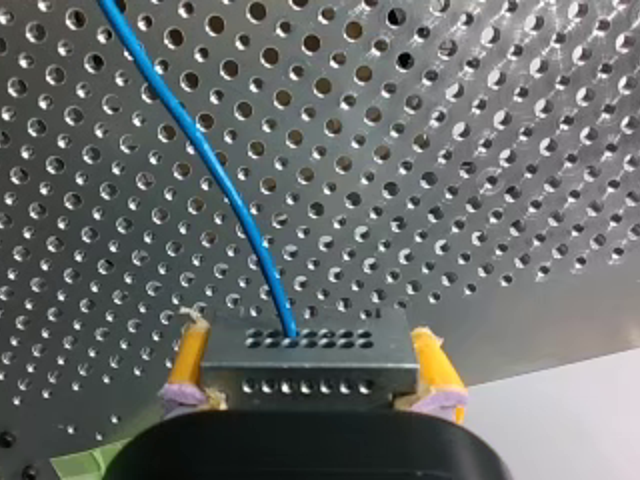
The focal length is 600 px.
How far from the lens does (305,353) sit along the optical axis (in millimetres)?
113

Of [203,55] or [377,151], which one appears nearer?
[203,55]

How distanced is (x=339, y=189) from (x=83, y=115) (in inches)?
5.21

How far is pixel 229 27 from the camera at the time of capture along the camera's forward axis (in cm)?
27.9

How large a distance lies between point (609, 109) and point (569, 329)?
0.126 metres

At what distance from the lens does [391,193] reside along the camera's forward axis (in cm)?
31.8

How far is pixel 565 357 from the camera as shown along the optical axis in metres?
0.361

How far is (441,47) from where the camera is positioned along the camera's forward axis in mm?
288

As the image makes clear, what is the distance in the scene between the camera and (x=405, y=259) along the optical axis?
33.4 cm

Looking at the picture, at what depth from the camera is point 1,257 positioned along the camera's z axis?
32.4cm

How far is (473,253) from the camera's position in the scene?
331 millimetres

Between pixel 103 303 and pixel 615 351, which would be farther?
pixel 615 351

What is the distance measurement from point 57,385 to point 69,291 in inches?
2.68

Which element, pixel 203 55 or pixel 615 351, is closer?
pixel 203 55

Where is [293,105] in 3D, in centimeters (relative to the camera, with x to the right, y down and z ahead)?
(-1.3, -6.6, 29.5)

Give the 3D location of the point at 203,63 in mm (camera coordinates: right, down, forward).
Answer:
(-55, -83, 285)

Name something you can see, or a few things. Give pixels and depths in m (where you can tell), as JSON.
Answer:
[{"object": "blue cable", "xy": [227, 183]}, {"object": "dark connector", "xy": [307, 355], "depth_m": 0.113}]

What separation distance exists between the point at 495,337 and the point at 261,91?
194 mm
